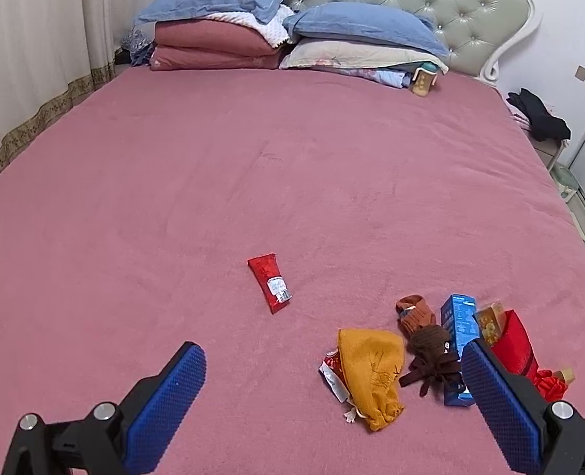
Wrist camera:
As seen in the photo, which lies farther from the camera: point 223,418 or point 84,190? -> point 84,190
As seen in the photo, which lies farther from the camera: point 514,216 or point 457,290? -> point 514,216
As seen in the photo, which lies farther from the camera: point 439,170 or point 519,144? -> point 519,144
From point 84,190, how far is point 108,296 in metres? Just the number. -> 0.361
distance camera point 108,296
(in metres) Just the number. -> 0.483
